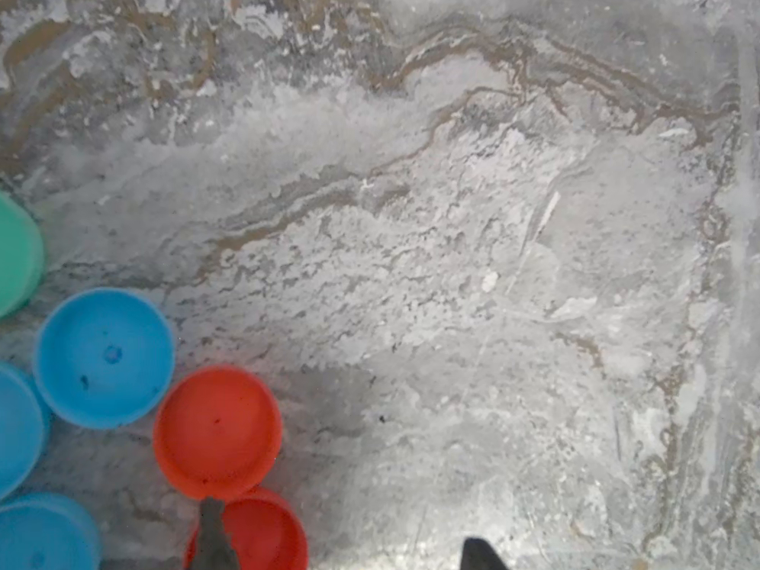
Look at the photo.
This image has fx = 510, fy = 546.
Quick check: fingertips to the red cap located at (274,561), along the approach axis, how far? Projected onto the approach axis, the distance from the fingertips to the red cap located at (274,561) comes to 1.3 centimetres.
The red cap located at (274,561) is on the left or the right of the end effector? To grasp the red cap located at (274,561), the jaws have to slide left.
